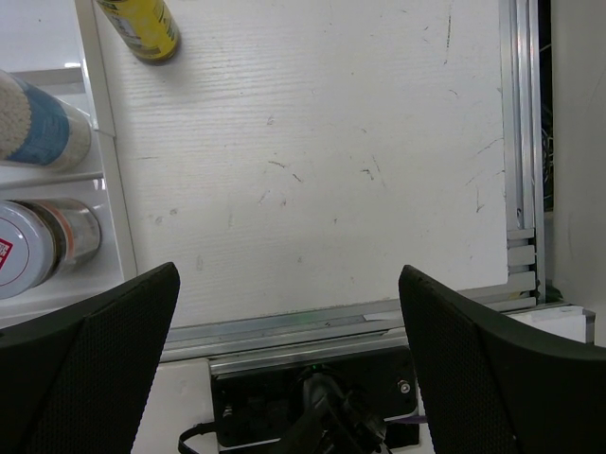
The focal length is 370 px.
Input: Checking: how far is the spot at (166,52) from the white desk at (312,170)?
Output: ~15.7 centimetres
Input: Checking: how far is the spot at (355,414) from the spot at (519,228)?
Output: ~28.7 centimetres
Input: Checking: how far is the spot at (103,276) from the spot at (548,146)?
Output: ~47.8 centimetres
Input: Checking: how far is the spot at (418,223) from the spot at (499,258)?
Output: ~9.8 centimetres
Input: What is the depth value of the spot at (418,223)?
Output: ~36.6 centimetres
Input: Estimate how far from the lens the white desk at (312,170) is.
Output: ~34.5 centimetres
